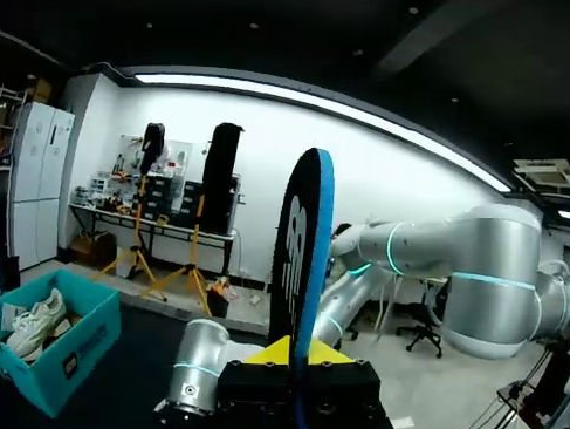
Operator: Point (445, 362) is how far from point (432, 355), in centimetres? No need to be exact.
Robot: approx. 19 centimetres
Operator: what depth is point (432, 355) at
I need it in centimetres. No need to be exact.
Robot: approx. 212 centimetres
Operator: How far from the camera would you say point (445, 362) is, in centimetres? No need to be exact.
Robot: approx. 199 centimetres
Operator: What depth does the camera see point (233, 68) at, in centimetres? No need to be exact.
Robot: approx. 261 centimetres
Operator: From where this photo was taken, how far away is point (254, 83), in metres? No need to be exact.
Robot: approx. 2.58 metres
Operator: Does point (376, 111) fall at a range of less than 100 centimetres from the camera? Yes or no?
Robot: no
